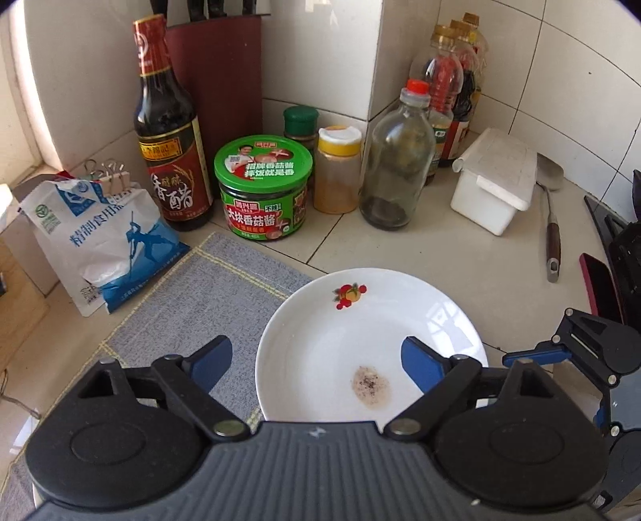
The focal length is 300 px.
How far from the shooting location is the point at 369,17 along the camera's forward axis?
223mm

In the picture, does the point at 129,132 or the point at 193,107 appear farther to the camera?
the point at 129,132

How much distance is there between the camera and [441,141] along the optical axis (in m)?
0.36

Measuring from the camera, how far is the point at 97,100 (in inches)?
9.05

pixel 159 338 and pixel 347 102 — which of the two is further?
pixel 347 102

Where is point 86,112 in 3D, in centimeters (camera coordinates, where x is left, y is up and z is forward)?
(26.1, 17.5, 22.4)

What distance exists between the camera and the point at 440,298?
0.25m

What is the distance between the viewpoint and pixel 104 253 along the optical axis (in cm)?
23.3

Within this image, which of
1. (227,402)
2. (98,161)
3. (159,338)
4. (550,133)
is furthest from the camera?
(550,133)

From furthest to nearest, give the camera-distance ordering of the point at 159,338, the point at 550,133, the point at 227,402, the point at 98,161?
the point at 550,133
the point at 98,161
the point at 159,338
the point at 227,402

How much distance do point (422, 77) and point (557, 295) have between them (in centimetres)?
33.5

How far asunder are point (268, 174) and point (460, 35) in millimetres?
376

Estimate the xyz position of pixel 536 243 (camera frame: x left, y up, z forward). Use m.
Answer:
(-0.331, 0.037, 0.360)

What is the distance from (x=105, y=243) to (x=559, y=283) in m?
0.55

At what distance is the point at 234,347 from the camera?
0.24 m

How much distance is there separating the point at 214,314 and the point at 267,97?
290mm

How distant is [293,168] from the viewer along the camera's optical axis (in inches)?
11.41

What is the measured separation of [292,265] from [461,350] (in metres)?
0.18

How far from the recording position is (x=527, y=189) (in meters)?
0.31

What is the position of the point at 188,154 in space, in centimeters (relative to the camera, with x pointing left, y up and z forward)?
(12.9, 11.4, 26.5)

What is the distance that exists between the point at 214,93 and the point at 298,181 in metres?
0.14

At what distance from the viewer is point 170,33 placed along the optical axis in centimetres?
19.9

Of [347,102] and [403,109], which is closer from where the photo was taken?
[403,109]
